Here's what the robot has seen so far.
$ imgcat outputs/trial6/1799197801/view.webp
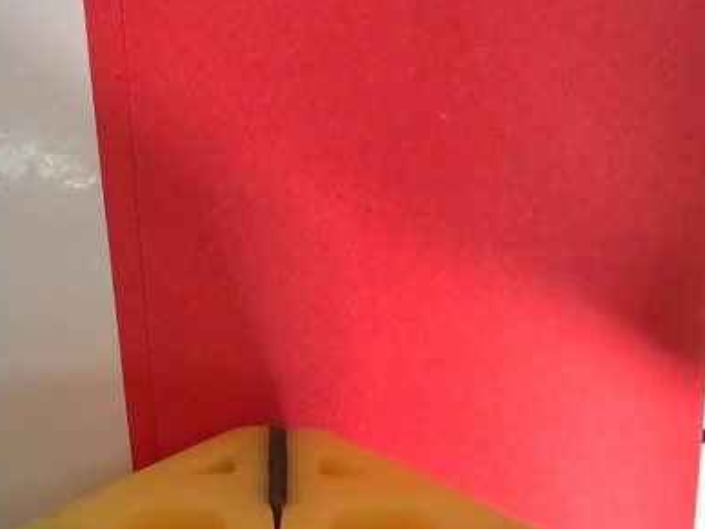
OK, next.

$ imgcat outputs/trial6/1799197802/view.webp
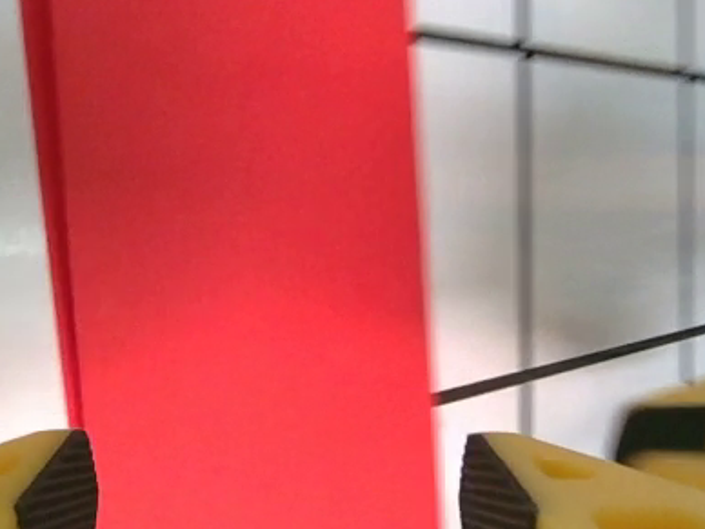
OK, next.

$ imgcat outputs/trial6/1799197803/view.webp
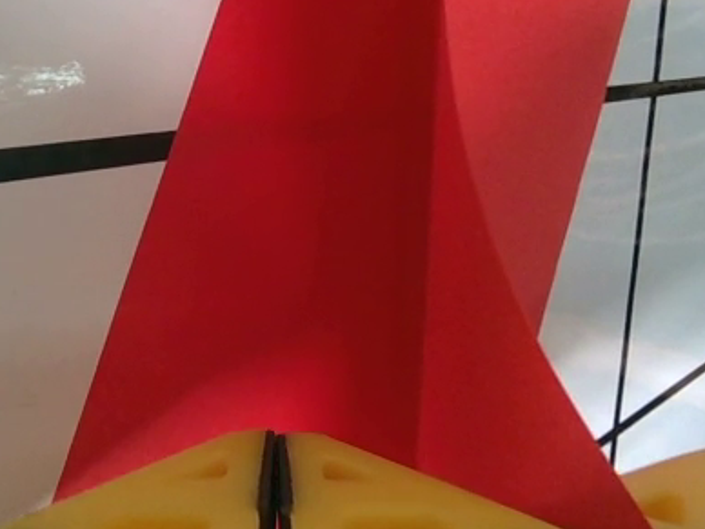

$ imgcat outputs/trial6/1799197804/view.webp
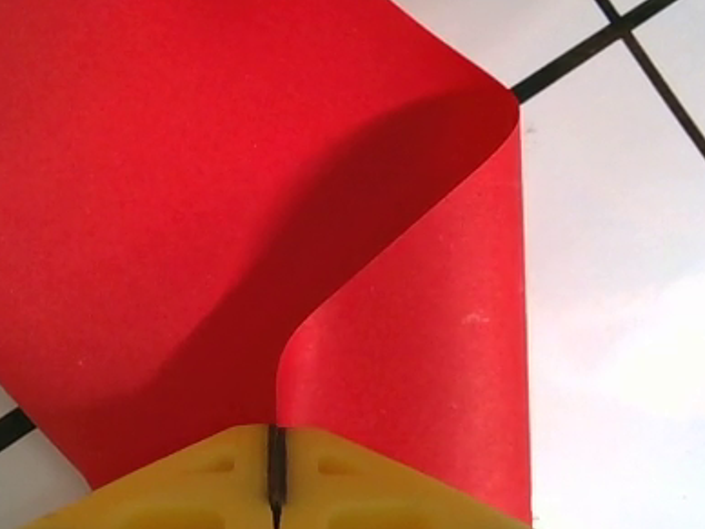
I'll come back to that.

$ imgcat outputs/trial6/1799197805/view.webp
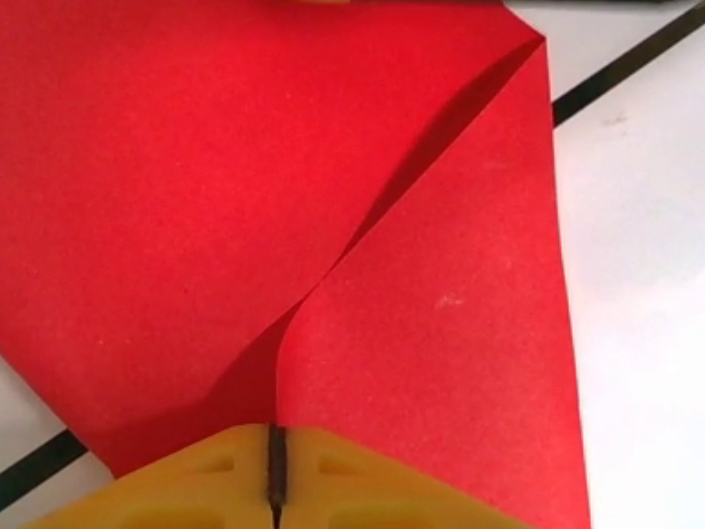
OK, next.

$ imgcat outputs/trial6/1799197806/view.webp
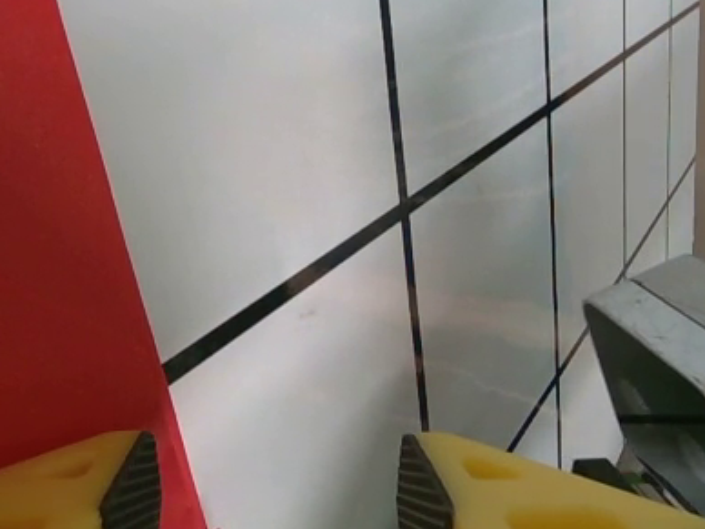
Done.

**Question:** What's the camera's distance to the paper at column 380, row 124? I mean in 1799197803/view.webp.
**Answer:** About 11.9 cm.

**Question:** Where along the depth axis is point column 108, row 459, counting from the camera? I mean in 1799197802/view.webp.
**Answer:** About 14.5 cm.

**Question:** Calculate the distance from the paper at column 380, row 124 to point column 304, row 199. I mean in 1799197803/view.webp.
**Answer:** About 1.9 cm.

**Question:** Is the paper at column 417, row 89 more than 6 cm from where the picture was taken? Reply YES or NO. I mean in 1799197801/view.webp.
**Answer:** YES.

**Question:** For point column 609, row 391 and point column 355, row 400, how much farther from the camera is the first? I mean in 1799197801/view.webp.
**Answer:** About 4.7 cm.

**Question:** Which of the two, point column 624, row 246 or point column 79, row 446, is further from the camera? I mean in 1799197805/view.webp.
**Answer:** Point column 624, row 246.

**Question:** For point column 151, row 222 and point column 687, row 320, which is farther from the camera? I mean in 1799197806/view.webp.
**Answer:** Point column 687, row 320.

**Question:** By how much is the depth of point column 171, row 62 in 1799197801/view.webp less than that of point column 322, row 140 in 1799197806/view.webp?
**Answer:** 5.9 cm.

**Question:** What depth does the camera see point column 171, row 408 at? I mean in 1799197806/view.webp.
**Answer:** About 10.6 cm.

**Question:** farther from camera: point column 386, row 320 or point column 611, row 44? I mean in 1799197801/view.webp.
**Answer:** Point column 611, row 44.

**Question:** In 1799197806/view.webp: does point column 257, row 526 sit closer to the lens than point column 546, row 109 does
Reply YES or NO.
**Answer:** YES.

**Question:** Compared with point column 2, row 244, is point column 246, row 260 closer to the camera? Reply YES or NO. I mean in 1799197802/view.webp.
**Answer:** NO.

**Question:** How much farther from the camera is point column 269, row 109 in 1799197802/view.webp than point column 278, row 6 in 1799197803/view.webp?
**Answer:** 6.3 cm.

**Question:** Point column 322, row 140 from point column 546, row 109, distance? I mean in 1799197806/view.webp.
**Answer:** About 12.7 cm.

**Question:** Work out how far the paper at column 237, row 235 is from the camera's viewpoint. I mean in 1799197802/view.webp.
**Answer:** About 16.0 cm.

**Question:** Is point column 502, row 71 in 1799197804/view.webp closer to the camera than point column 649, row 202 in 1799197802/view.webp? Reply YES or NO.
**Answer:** YES.

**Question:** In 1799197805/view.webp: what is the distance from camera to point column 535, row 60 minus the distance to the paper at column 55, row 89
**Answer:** About 3.1 cm.

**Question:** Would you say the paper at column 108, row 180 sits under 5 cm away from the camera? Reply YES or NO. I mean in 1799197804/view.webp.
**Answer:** NO.

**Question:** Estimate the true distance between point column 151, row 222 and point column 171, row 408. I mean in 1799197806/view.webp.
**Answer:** About 2.8 cm.

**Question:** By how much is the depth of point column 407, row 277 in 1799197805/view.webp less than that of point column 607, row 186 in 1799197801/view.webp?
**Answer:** 2.8 cm.

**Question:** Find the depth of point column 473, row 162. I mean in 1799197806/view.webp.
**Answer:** About 19.3 cm.

